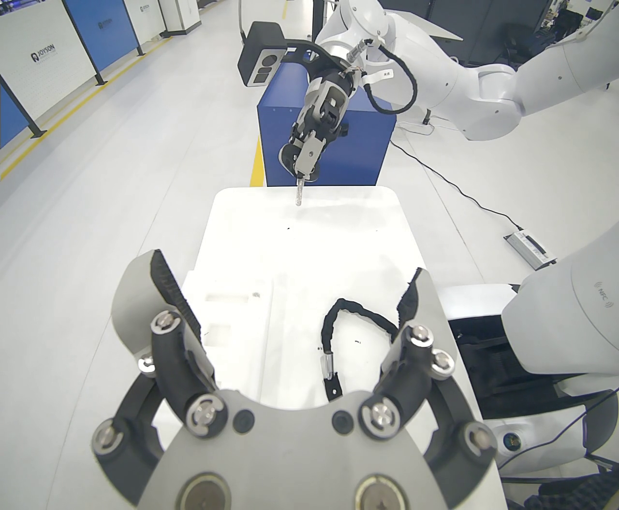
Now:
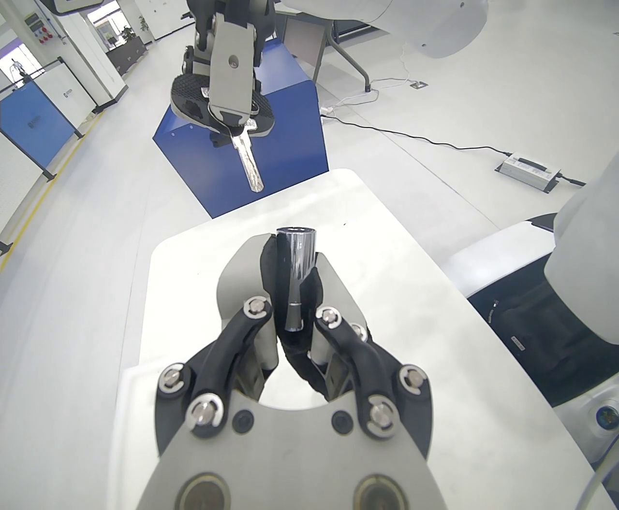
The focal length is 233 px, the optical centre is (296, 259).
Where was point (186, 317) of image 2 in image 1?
[237, 253]
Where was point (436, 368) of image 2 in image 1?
hidden
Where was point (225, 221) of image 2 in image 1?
[283, 193]
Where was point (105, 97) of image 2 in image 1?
[177, 25]
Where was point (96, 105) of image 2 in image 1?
[166, 30]
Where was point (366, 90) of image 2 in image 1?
[424, 122]
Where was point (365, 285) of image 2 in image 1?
[378, 278]
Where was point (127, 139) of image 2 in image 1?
[186, 76]
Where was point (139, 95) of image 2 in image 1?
[209, 36]
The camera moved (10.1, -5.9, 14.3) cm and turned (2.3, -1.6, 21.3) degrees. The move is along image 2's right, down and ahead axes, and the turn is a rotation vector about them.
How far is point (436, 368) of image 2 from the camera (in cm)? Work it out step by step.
Match in image 1: hidden, so can't triangulate
Estimated depth ≈ 32.2 cm
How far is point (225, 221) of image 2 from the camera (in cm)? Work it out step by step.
Match in image 1: (283, 193)
Lens distortion: small
Without the rotation = (283, 193) rotated by (-2.3, 1.6, -21.3) degrees = (268, 211)
Disparity in x = 268 - 225 = 43 px
Pixels from centre = 268 - 296 = -28 px
Depth = (focal length * move right - pixels from centre * move ahead) / disparity = (233 * 10.1 - (-28) * 14.3) / 43 = (2353.3 - (-400.4)) / 43 = 2753.7 / 43 = 64.0 cm
